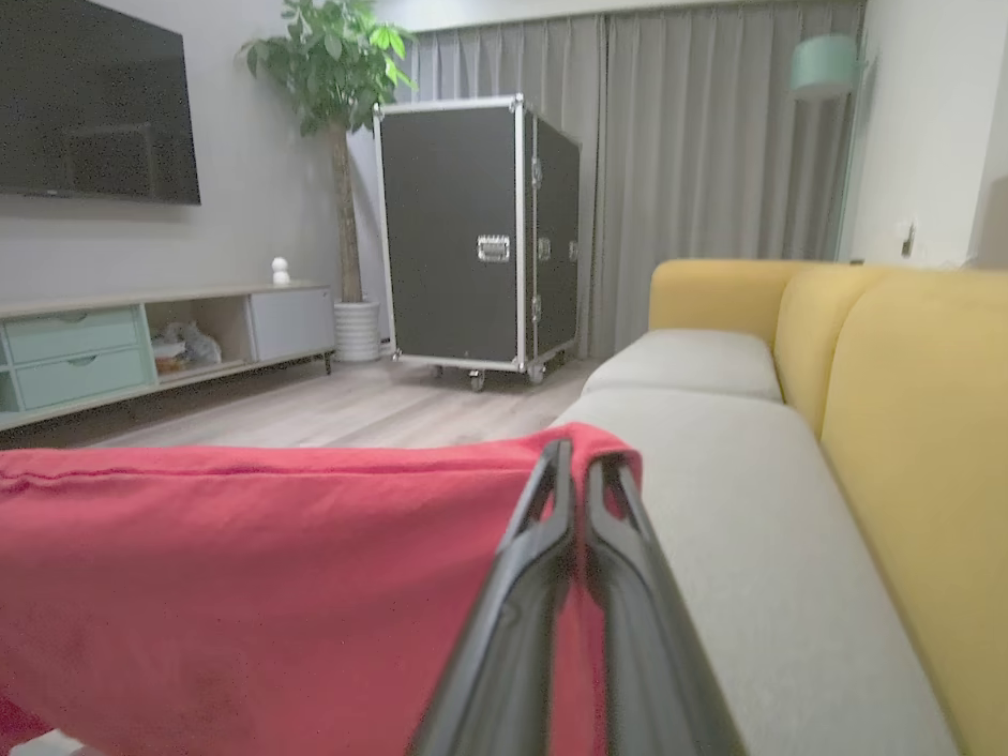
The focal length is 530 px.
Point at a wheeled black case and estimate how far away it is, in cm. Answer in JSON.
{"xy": [476, 157], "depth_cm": 226.8}
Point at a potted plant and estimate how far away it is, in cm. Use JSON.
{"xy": [329, 63], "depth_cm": 258.8}
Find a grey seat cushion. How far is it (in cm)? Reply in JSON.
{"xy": [828, 693], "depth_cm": 41.1}
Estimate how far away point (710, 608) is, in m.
0.490
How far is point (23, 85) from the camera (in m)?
1.639
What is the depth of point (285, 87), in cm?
275.2
